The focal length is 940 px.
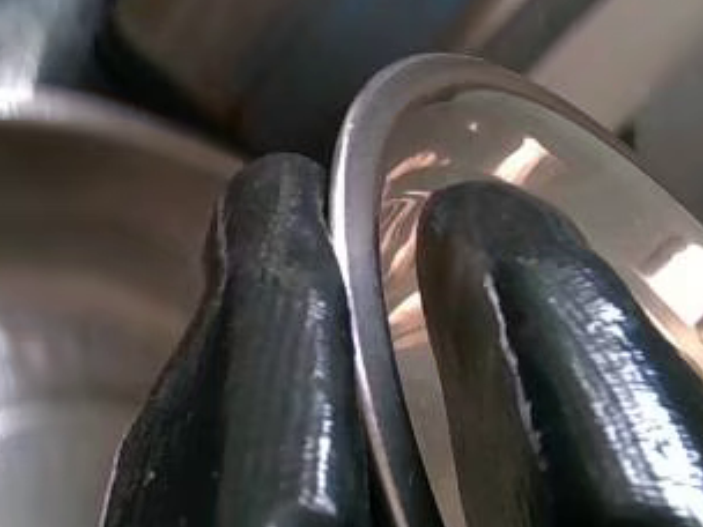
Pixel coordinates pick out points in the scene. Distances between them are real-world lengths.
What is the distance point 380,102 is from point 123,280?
0.088 m

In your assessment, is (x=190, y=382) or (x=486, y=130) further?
(x=486, y=130)

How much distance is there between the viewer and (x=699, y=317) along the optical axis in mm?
215

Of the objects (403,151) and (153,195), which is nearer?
(403,151)

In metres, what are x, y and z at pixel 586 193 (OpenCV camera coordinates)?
(0.048, -0.015, 0.199)

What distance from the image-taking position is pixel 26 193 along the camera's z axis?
17.7 cm

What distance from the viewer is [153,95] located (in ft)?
0.817

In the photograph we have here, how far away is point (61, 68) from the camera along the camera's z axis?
23.6 cm

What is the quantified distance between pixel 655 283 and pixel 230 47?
12.0 cm

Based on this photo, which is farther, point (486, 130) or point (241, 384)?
point (486, 130)

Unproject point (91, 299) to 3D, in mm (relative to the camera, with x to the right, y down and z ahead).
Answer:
(-53, 7, 188)

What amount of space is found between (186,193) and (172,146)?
0.033 feet

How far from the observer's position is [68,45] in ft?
0.799

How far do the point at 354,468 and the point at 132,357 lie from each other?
0.136 m

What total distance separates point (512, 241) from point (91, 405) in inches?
4.74

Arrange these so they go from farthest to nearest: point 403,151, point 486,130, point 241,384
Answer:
point 486,130 > point 403,151 > point 241,384

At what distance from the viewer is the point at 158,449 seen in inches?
2.49

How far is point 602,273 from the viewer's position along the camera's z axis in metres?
0.077

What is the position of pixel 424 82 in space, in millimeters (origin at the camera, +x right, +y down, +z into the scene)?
(12, -29, 149)

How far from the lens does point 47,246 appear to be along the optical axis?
0.595ft

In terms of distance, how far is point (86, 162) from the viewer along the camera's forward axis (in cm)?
18.3

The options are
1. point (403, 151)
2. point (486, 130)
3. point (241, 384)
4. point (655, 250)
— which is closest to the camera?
point (241, 384)

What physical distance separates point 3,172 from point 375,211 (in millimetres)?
100
